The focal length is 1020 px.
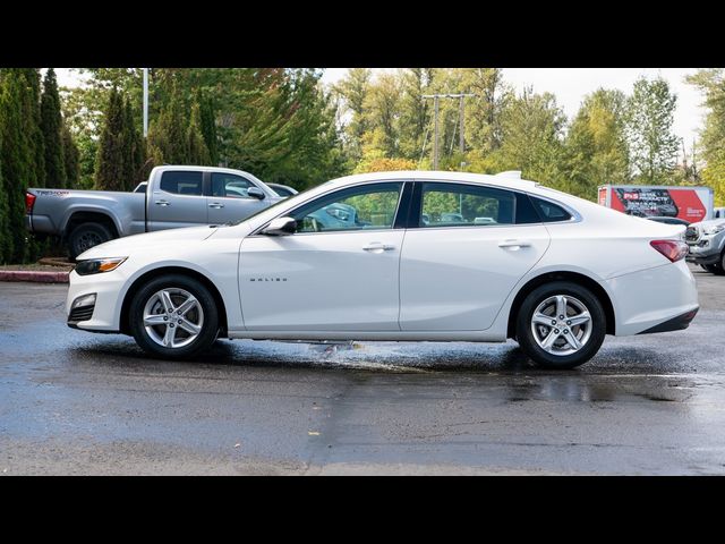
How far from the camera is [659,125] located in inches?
2763

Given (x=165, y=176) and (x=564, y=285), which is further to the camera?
(x=165, y=176)

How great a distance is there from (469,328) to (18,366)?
361 cm

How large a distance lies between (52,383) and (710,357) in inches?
225

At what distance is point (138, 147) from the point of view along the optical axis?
2389cm

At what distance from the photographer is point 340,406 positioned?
686cm

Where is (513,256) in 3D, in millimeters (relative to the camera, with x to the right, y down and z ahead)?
(1221, -123, 8250)

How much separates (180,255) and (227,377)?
46.6 inches

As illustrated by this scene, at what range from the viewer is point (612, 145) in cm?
7800

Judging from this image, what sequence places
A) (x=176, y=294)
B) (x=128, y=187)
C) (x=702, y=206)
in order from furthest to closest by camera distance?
(x=702, y=206), (x=128, y=187), (x=176, y=294)

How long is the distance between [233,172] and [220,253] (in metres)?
10.8

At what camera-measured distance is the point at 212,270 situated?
8328mm

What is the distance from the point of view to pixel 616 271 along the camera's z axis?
827cm

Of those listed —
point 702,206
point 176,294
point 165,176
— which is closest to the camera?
point 176,294

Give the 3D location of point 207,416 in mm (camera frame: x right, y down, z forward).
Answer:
(-980, 915, 6477)

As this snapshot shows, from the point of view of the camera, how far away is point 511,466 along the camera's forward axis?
17.7ft

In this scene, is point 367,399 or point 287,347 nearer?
point 367,399

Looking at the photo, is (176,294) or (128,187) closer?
(176,294)

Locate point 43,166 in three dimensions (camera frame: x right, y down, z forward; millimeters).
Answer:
(-6401, -2126, 20516)

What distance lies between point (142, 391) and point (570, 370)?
346 centimetres

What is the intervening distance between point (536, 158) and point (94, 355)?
59.8 meters

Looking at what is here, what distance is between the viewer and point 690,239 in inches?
827

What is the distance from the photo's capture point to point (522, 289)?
8.33 meters
